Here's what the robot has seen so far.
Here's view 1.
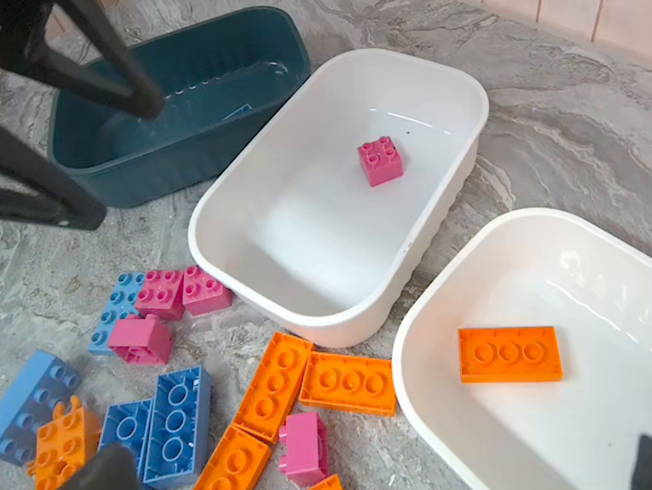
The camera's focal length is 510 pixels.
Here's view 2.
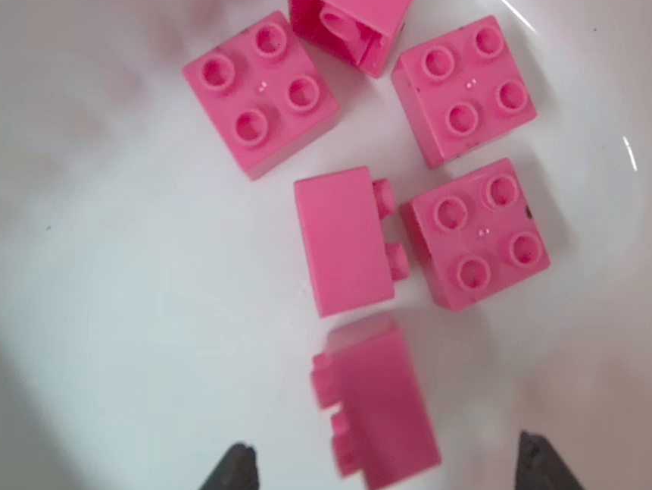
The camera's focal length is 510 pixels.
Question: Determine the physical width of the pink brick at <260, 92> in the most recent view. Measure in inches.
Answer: 1.2 inches

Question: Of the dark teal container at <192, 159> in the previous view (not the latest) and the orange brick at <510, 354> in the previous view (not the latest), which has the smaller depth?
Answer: The orange brick

